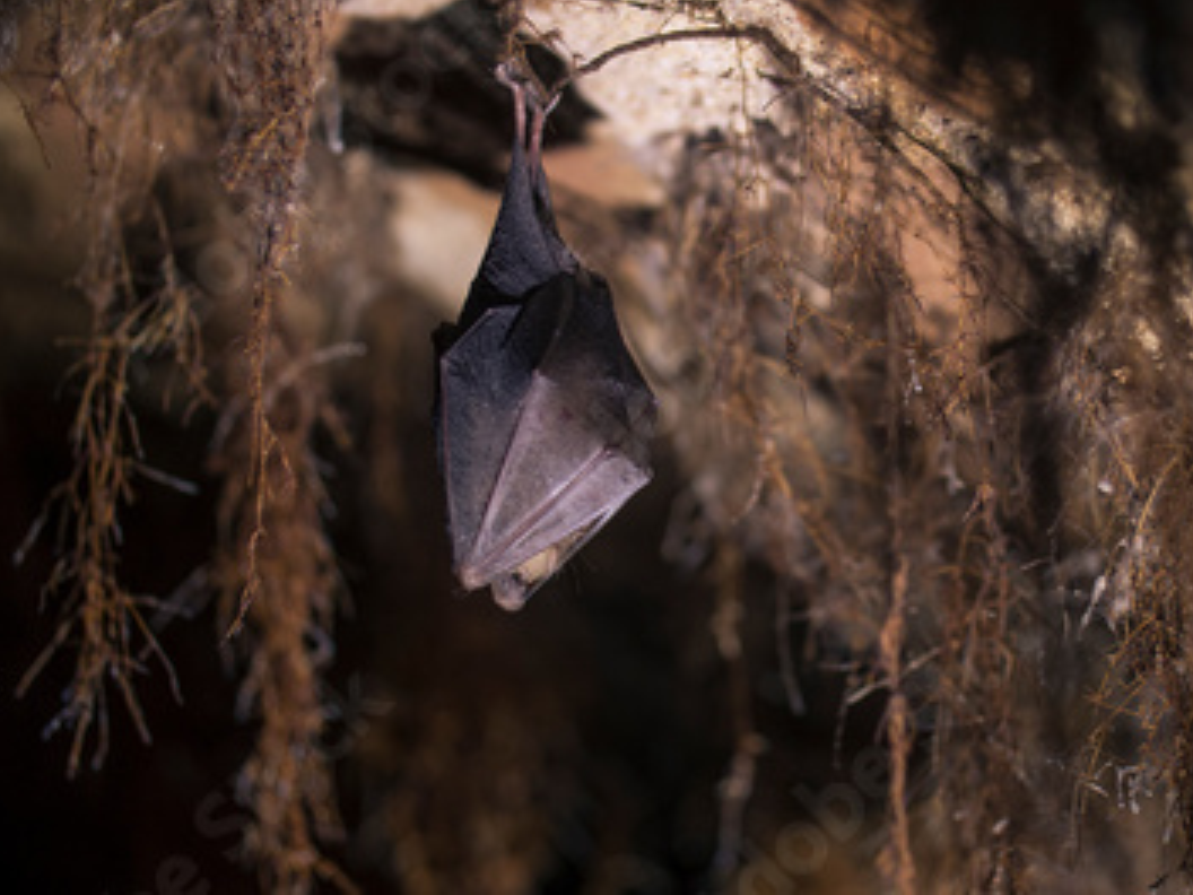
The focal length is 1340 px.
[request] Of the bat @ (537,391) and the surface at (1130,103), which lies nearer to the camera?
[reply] the surface at (1130,103)
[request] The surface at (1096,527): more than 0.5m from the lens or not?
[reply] no
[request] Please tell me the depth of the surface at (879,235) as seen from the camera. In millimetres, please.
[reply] about 239mm
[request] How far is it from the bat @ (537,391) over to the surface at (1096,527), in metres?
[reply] about 0.10m
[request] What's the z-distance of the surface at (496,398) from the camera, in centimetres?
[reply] about 24cm
